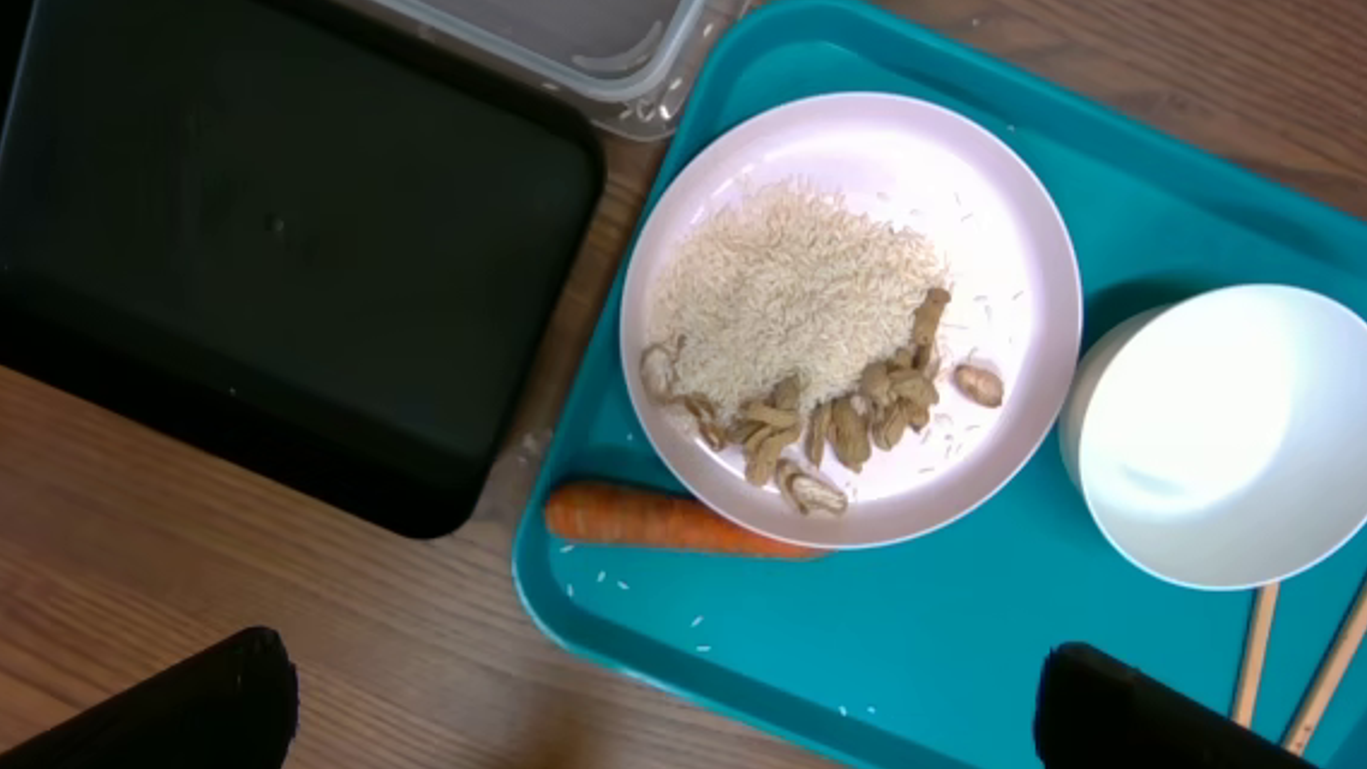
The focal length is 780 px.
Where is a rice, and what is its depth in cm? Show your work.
Pixel: (791, 287)
Opposite edges: (728, 415), (841, 201)
Apparent size = √((841 − 728)² + (415 − 201)²) = 242 px
True size ≈ 10.1 cm
Depth = focal length × true size ÷ apparent size = 780 × 10.1 ÷ 242 = 32.6 cm
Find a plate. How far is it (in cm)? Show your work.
Pixel: (882, 150)
Opposite edges: (621, 320), (1079, 320)
Apparent size = 1079 − 621 = 458 px
True size ≈ 18.7 cm
Depth = focal length × true size ÷ apparent size = 780 × 18.7 ÷ 458 = 31.8 cm
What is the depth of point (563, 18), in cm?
31.7
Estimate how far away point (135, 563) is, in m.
0.38
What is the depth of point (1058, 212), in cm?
30.5
